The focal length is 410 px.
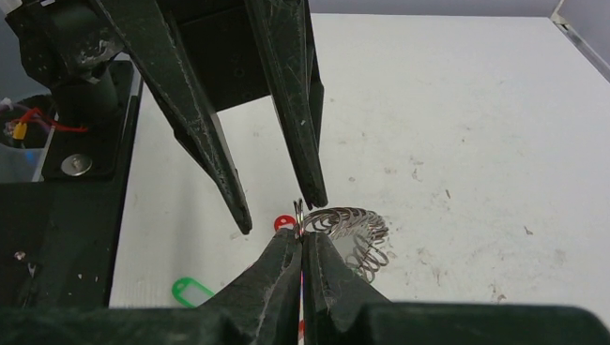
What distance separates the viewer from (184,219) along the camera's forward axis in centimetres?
40.4

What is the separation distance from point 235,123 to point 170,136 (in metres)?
0.08

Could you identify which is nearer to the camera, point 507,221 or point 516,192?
point 507,221

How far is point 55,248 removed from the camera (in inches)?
14.50

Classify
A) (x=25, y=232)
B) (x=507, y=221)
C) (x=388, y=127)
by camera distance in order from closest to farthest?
(x=25, y=232) → (x=507, y=221) → (x=388, y=127)

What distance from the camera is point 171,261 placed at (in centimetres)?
37.3

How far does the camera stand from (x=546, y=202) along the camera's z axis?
462mm

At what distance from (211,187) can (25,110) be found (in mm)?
251

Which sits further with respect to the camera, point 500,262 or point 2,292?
point 500,262

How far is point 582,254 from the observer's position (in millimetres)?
418

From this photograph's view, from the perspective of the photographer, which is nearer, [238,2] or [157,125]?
[238,2]

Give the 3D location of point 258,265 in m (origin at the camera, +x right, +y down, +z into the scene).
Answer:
(-0.012, 0.024, 0.104)

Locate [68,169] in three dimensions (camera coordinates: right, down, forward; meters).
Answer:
(-0.245, -0.003, 0.422)

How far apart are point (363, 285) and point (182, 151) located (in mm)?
404

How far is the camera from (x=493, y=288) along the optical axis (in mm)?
383

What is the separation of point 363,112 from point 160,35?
16.25 inches

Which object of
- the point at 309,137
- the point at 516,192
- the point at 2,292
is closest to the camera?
the point at 309,137

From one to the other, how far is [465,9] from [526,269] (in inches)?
21.92

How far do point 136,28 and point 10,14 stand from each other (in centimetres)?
30.9

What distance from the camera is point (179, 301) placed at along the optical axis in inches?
13.64

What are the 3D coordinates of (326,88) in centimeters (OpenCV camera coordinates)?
(2.9, -11.4, 56.2)

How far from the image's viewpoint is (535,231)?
17.06 inches

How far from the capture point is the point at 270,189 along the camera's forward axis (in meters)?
0.44
